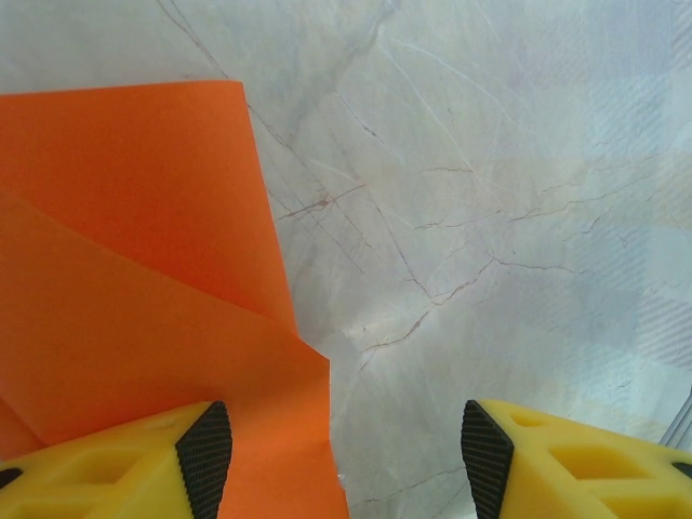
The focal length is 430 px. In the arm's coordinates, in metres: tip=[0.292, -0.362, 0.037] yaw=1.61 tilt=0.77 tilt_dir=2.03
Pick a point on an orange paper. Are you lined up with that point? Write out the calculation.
Orange paper: at (145, 300)
Where the gripper would land if lowered straight down: (303, 397)
Gap right in the image ≈ -0.034 m
Gap up in the image ≈ 0.030 m
Image right, in the arm's axes = (cos(yaw), sin(yaw)) = (cos(1.61), sin(1.61)) = (-0.039, 0.999)
Image up, in the arm's axes = (-sin(yaw), cos(yaw)) = (-0.999, -0.039)
Move = gap right * image right + gap up * image up = -0.034 * (-0.039, 0.999) + 0.030 * (-0.999, -0.039) = (-0.029, -0.035) m
Target = tip + move = (0.292, -0.362) + (-0.029, -0.035) = (0.263, -0.397) m
Distance to move = sqrt((-0.029)^2 + (-0.035)^2) = 0.045 m
Lined up (within 0.02 m)? 0.045 >= 0.02, so no
